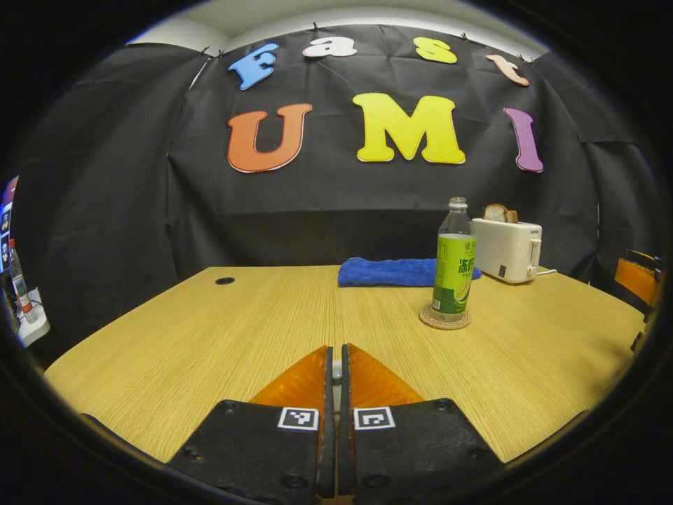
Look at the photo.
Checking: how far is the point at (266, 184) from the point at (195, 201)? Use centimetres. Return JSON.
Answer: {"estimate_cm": 29.2}
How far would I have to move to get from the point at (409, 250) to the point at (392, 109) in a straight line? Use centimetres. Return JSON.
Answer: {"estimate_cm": 50.1}
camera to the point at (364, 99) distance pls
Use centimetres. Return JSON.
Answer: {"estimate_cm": 54.9}
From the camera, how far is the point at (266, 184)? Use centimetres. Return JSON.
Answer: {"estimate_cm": 63.3}
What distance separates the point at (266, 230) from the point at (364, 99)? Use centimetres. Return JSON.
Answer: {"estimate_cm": 57.1}
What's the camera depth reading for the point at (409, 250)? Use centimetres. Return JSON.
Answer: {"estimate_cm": 62.4}
